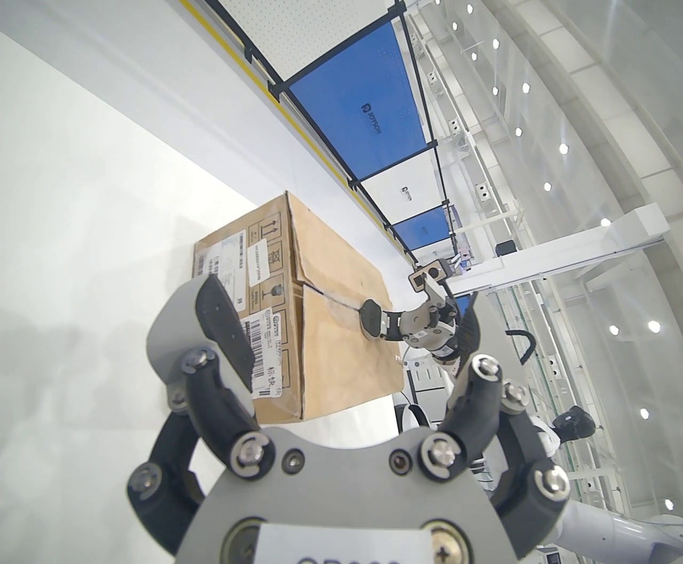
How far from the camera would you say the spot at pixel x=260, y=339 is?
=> Around 0.248 m.
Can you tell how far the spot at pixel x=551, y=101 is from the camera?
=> About 4.791 m from the camera.
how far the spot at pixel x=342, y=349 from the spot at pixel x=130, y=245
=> About 0.268 m apart.
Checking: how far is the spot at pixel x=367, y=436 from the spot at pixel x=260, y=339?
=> Looks like 0.521 m.
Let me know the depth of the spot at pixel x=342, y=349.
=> It's 0.299 m away.
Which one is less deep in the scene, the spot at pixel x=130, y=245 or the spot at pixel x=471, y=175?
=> It looks like the spot at pixel x=130, y=245 is nearer.
